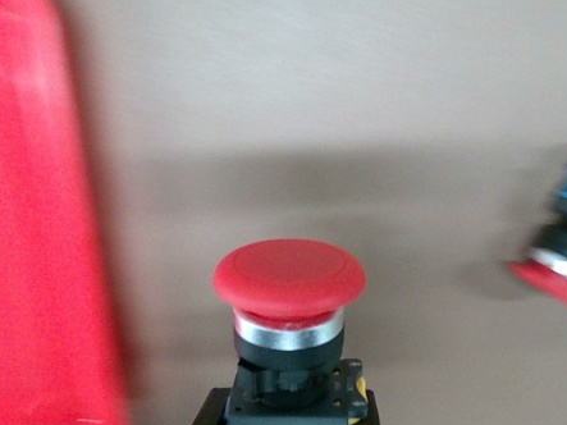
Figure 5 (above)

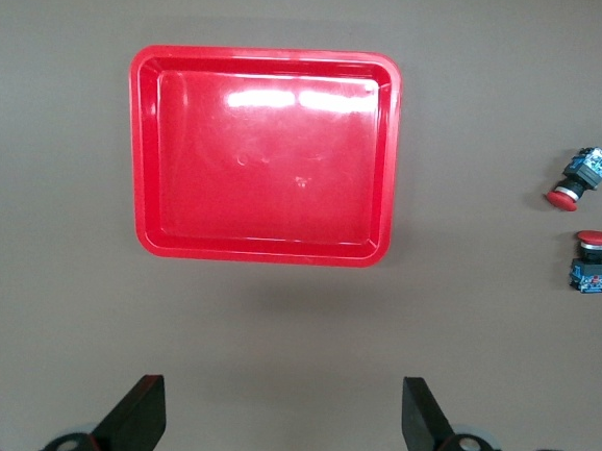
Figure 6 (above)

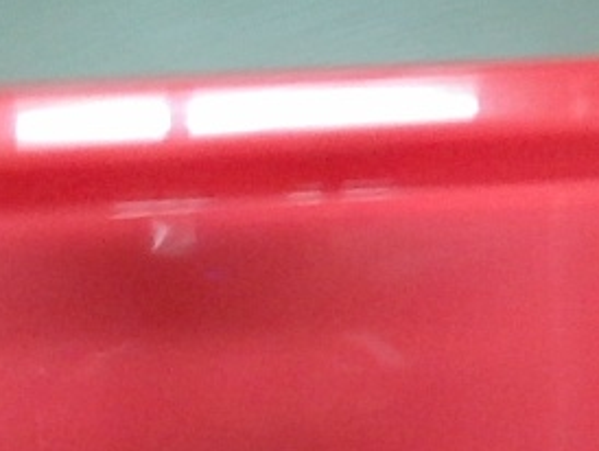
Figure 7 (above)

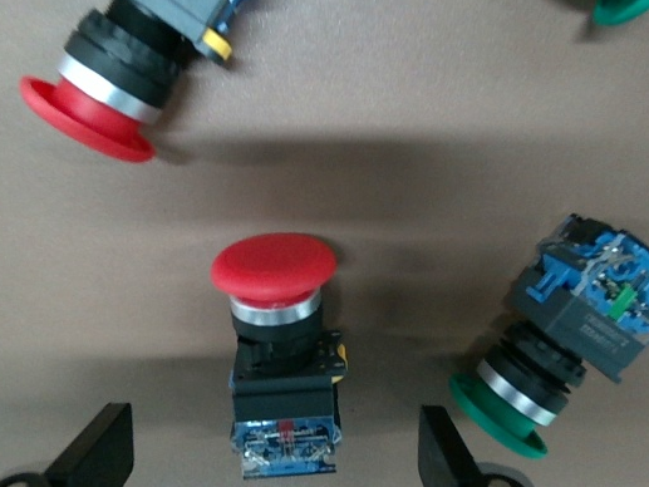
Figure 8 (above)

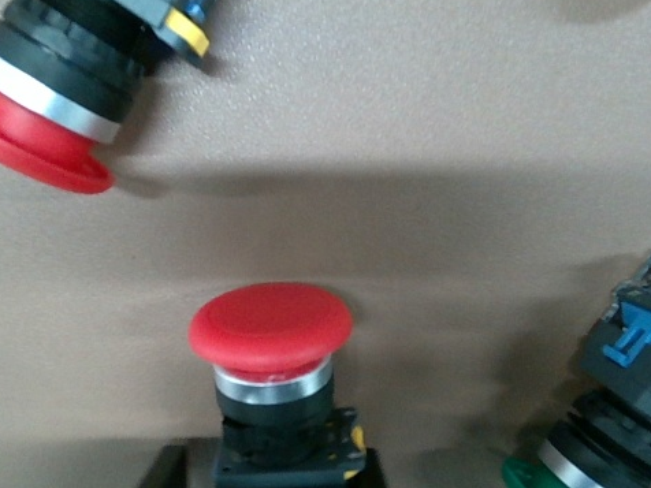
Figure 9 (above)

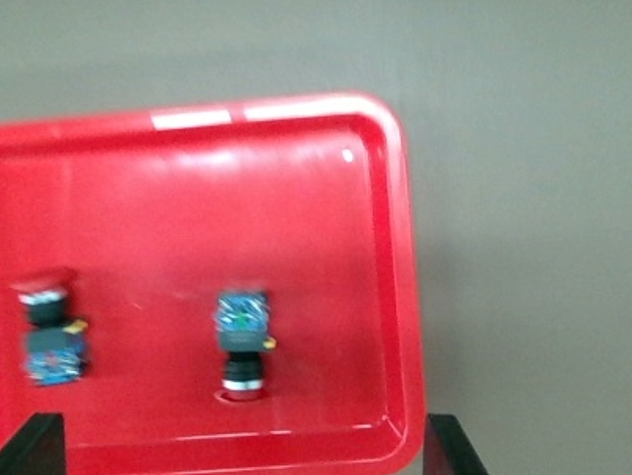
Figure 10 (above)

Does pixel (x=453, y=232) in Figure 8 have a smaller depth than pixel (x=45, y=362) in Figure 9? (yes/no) No.
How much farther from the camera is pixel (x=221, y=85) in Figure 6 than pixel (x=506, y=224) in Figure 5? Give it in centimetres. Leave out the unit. 27.0
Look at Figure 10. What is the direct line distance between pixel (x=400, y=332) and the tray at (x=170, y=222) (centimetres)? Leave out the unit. 18.1
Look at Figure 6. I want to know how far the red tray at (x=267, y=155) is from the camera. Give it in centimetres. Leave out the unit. 53.3
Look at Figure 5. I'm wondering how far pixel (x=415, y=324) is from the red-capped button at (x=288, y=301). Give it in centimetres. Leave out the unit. 16.7
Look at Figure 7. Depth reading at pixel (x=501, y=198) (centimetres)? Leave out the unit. 20.1
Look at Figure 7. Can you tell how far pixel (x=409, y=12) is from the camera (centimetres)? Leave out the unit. 19.8
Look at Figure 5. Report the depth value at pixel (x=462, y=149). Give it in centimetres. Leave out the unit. 24.4
